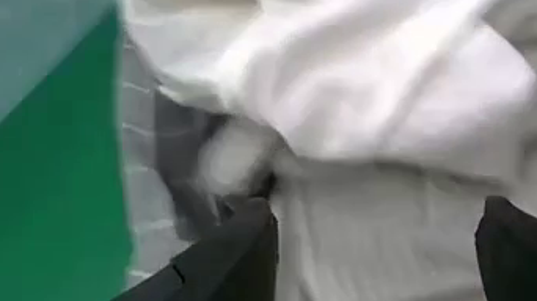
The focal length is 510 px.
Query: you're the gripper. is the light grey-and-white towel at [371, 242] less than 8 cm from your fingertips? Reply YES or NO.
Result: NO
